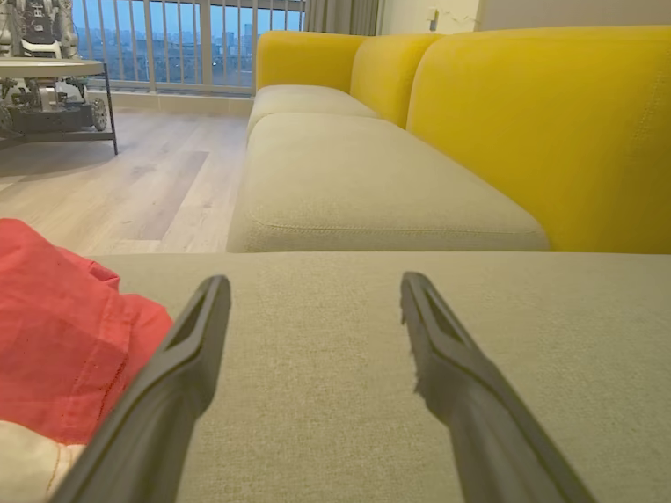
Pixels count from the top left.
Prompt: Find the distance between the point at (346, 346) and the camera. Use mm.
Response: 346 mm

Prompt: Find the distance between the point at (98, 175) and the camera. Use mm.
Response: 1890 mm

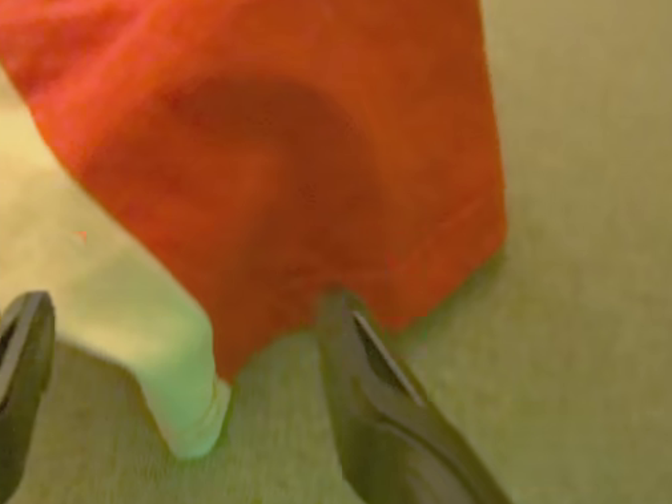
Prompt: Find the distance between the point at (266, 60) and the camera. Use mm.
Response: 142 mm

Prompt: Find the distance between the point at (244, 24) and the camera. Use mm.
Response: 140 mm

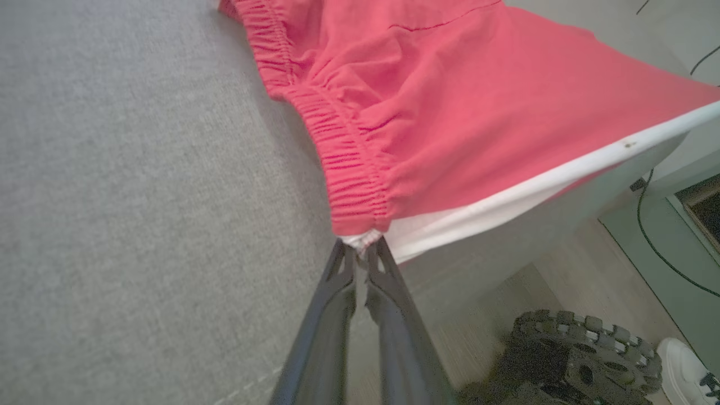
Prompt: Find the distance between the point at (255, 237) and the camera. Use mm.
Response: 132 mm

Prompt: Find the distance between the point at (253, 252) and the camera. Use mm.
Response: 130 mm

